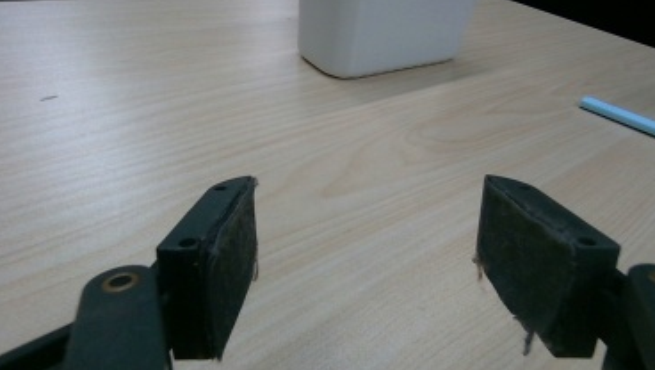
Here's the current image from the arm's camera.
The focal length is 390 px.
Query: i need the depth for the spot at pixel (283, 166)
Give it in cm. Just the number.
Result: 20.2
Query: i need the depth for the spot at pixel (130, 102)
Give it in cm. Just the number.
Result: 23.4
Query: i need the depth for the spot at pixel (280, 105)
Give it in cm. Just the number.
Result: 25.1
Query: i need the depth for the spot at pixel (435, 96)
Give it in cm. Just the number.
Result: 28.6
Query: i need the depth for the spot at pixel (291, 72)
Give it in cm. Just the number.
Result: 29.2
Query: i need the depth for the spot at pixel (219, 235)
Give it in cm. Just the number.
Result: 7.4
